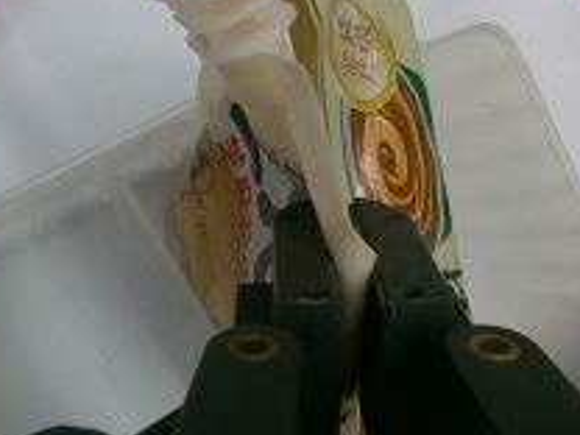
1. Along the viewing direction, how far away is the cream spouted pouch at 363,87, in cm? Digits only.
10.8
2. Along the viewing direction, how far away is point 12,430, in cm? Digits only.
21.2
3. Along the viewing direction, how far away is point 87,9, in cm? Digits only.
22.4
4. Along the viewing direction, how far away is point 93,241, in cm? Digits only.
22.3
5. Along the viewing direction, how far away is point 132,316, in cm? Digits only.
22.7
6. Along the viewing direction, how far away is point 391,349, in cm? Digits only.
7.8
